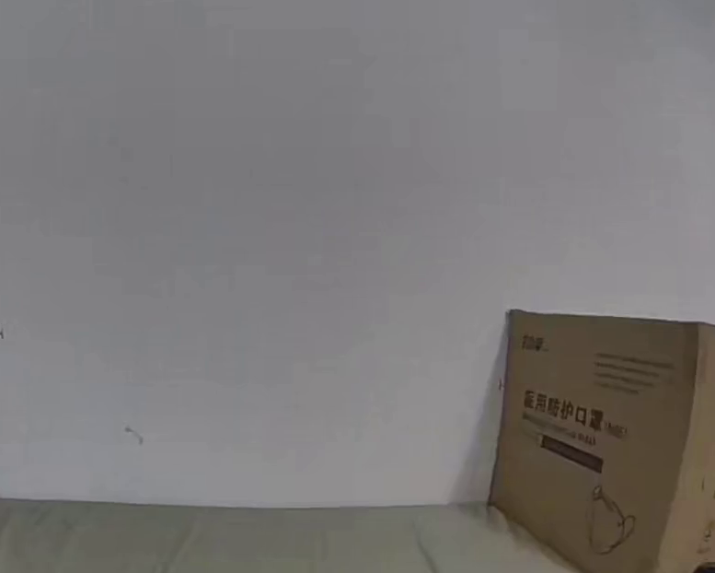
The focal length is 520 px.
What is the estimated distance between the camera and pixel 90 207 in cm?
103.0

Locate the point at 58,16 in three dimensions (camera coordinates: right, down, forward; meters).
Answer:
(-0.631, -0.686, 1.022)

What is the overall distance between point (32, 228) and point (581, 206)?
139.6 centimetres

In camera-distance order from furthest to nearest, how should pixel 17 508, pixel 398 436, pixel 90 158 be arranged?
1. pixel 398 436
2. pixel 90 158
3. pixel 17 508

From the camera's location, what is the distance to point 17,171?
978 mm

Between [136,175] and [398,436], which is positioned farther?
[398,436]

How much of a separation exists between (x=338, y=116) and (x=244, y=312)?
0.510 metres

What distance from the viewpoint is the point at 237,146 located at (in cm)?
114.1

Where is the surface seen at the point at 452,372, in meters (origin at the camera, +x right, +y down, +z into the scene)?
(0.238, 0.199, 1.293)

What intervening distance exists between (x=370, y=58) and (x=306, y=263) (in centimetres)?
53.8

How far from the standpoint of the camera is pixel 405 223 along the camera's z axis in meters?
1.262

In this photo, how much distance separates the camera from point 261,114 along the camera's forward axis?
1162mm

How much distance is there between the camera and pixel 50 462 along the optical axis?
96.8 centimetres

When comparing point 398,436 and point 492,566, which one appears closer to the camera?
point 492,566

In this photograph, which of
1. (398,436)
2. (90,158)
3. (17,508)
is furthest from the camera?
(398,436)

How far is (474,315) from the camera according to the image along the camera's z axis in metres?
1.317

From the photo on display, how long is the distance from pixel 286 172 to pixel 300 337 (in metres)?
0.370

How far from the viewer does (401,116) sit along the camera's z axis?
1270 millimetres

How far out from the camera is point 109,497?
3.311 feet

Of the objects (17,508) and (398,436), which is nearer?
(17,508)

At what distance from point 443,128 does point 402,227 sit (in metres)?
0.282

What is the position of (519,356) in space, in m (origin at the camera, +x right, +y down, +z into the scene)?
(0.413, 0.155, 1.307)

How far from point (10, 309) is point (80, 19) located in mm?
720
